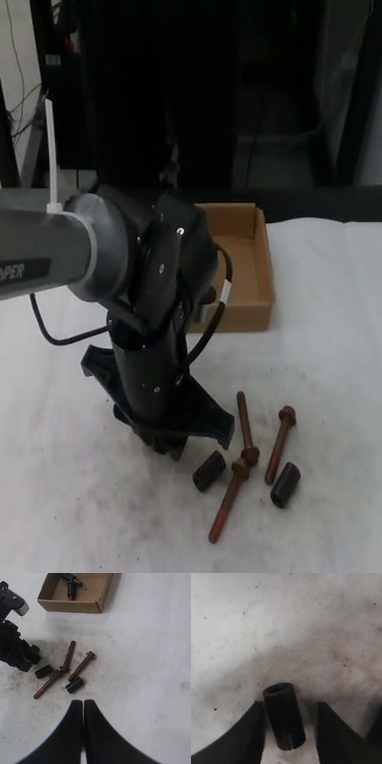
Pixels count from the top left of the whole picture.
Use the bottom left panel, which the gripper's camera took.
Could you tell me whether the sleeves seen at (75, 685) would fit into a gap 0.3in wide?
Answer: no
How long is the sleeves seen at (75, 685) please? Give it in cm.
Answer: roughly 3.7cm
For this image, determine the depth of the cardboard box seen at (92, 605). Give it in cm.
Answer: roughly 41.8cm
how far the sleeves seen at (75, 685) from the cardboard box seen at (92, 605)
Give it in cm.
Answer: roughly 17.4cm
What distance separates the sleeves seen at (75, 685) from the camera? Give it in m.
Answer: roughly 0.374m
